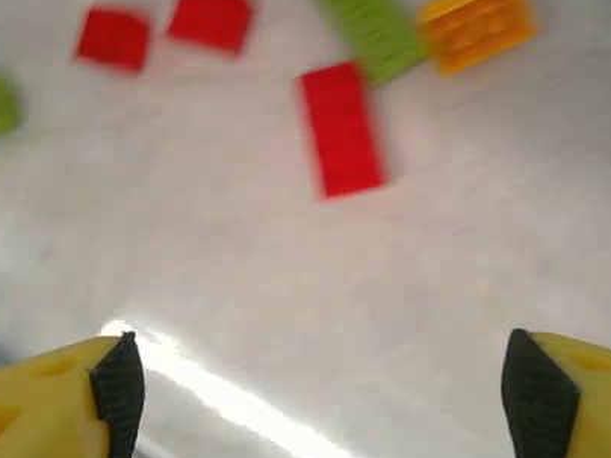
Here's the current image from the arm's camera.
Q1. Reading across the image the way English is read, which one comes earlier, the orange brick @ (478, 20) or the long red brick @ (342, 129)?
A1. the long red brick

Q2. In pixel coordinates, is x of the long red brick @ (342, 129) minus x of the orange brick @ (478, 20) negative or positive?
A2. negative

